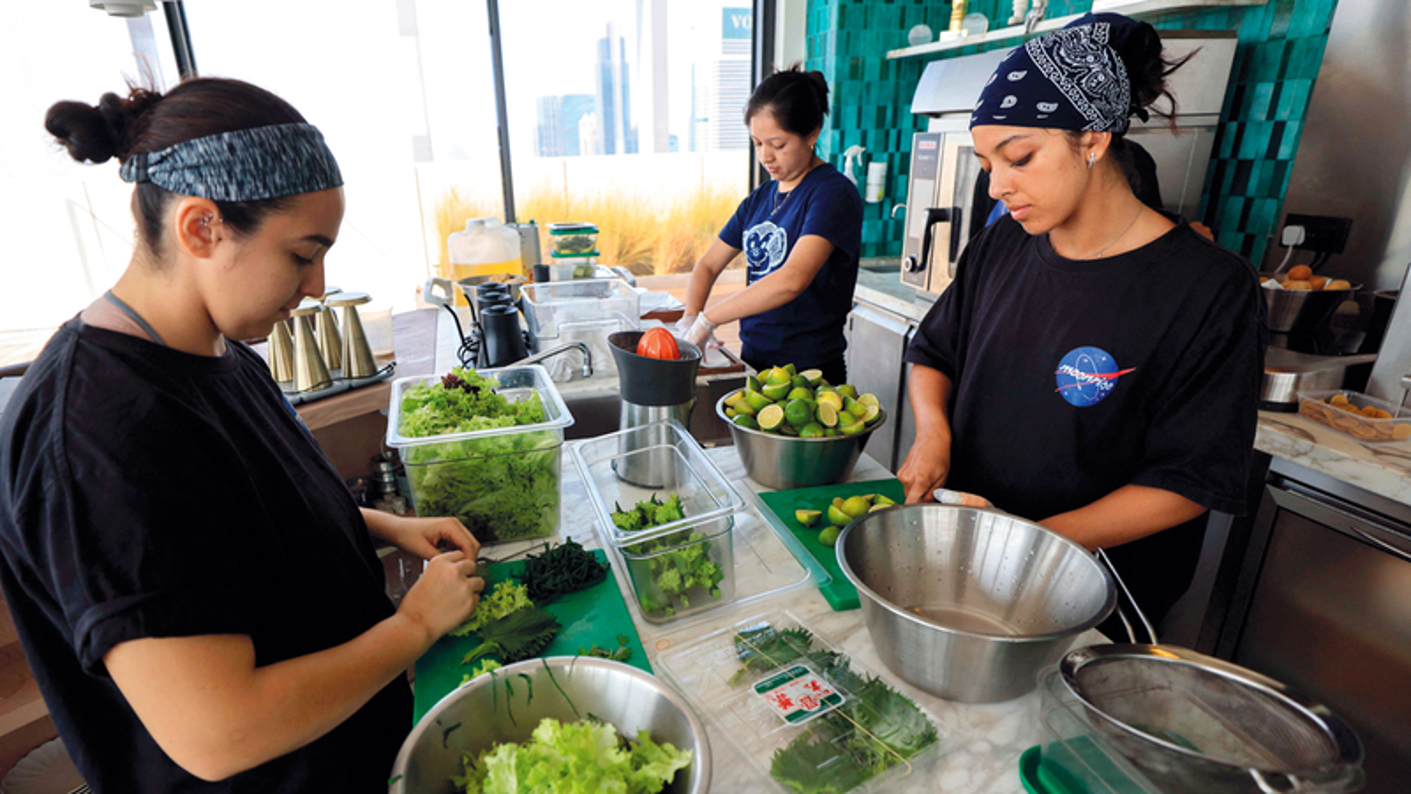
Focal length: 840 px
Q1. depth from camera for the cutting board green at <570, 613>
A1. 1.059 meters

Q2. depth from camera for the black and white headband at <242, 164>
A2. 0.785 meters

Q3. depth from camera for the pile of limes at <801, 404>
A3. 1.323 meters

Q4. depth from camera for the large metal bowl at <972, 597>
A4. 1.049 meters

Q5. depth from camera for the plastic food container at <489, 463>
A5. 1.175 meters

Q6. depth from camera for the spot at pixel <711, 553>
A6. 1.062 meters

